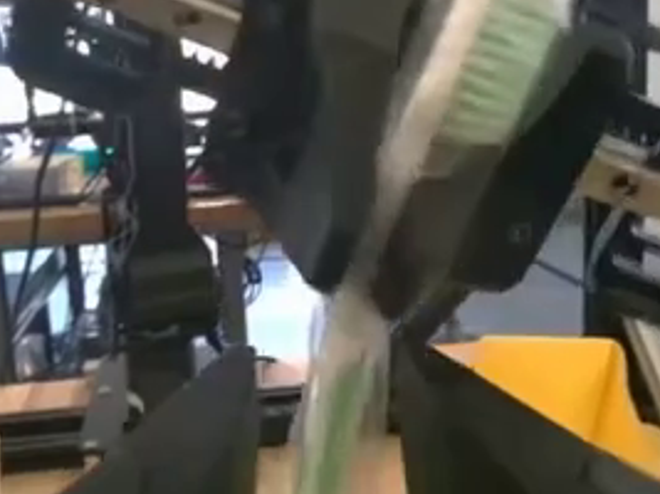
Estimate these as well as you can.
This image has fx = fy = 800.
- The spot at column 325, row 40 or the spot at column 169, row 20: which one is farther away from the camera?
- The spot at column 169, row 20
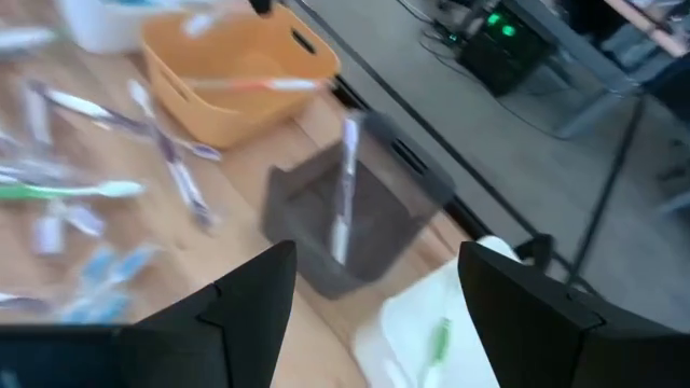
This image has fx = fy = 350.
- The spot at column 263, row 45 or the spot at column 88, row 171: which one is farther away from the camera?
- The spot at column 263, row 45
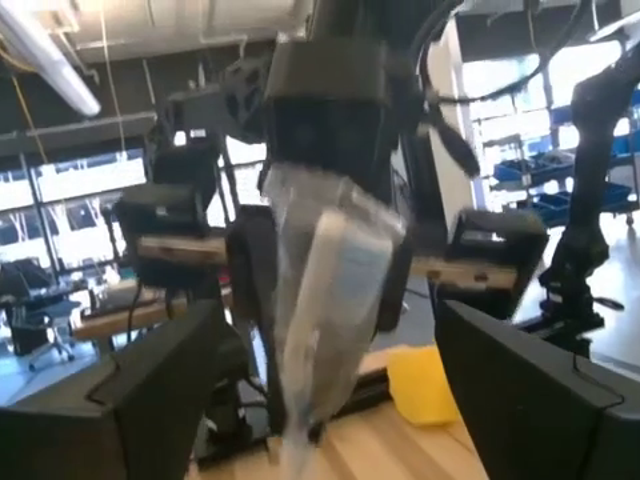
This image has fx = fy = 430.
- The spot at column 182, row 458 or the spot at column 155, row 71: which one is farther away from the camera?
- The spot at column 155, row 71
